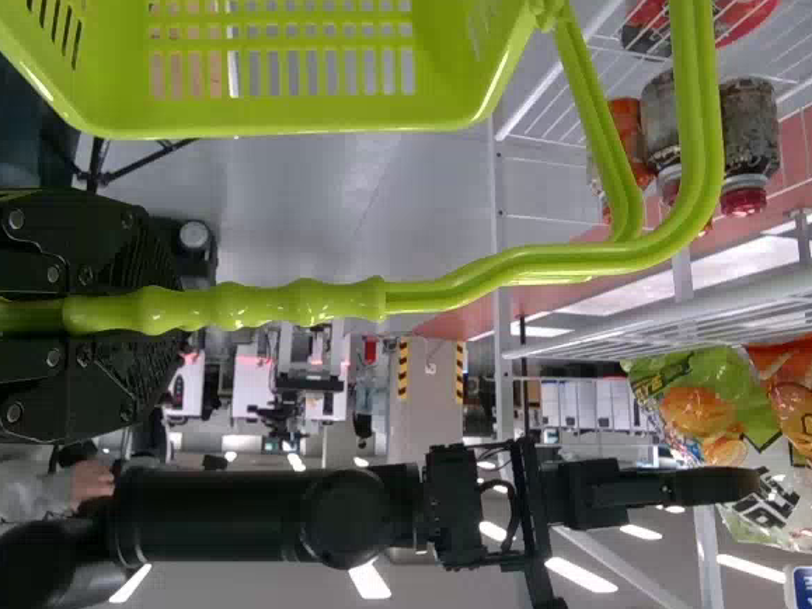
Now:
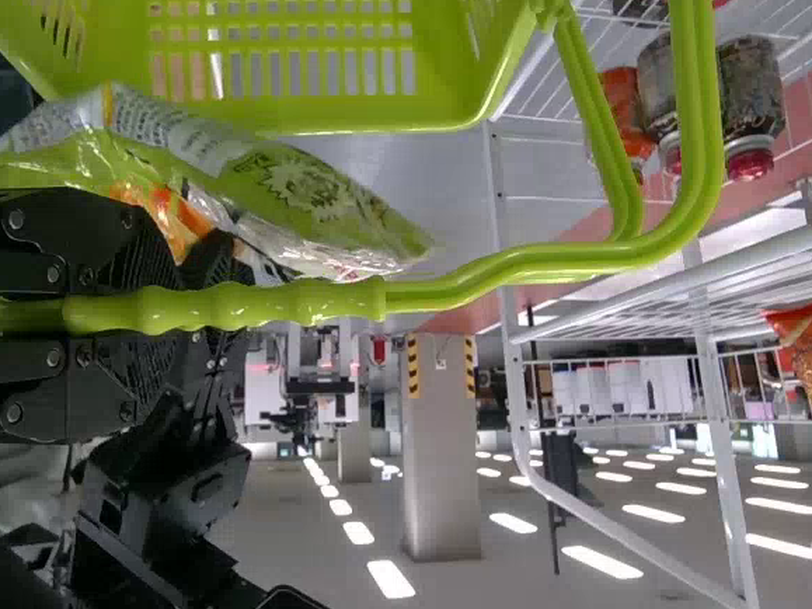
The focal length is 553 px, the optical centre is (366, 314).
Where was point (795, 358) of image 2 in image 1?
[771, 391]
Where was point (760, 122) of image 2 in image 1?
[756, 162]
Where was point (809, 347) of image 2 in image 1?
[785, 382]
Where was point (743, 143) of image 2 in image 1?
[739, 181]
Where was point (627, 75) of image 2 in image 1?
[631, 105]
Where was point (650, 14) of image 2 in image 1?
[656, 49]
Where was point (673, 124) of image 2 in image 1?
[672, 157]
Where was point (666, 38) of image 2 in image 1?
[671, 74]
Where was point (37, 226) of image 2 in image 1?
on the gripper
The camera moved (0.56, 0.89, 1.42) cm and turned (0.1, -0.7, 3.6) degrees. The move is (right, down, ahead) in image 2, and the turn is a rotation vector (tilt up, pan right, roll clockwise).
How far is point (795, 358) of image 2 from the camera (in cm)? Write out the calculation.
Same point in image 1: (771, 391)
Lens distortion: small
Corrected for the turn = (771, 391) rotated by (-0.1, 0.7, -3.6) degrees = (786, 367)
Disparity in x = 786 - 795 = -9 px, too small to triangulate
Depth by eye ~ 44.4 cm
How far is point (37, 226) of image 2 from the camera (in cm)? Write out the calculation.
Same point in image 1: it moves with the camera, so can't triangulate
Depth by eye ~ 13.6 cm
